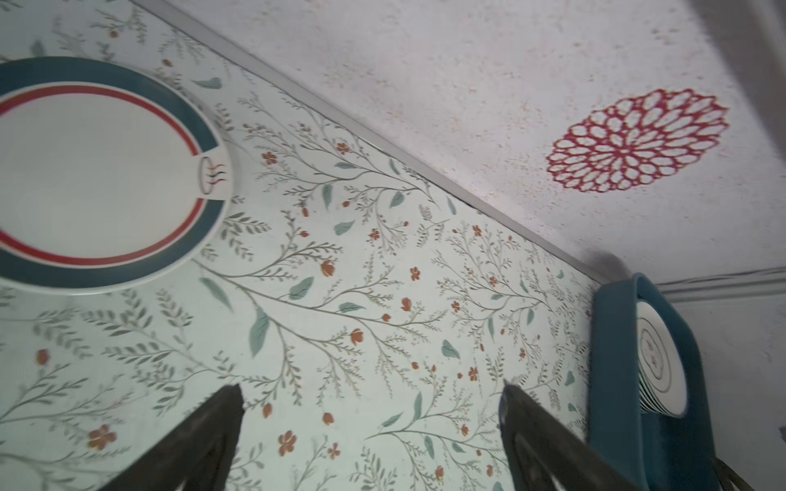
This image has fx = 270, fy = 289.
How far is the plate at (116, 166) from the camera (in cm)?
22.2
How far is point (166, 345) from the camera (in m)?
0.214
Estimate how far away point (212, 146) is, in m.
0.257
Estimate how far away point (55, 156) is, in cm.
20.7
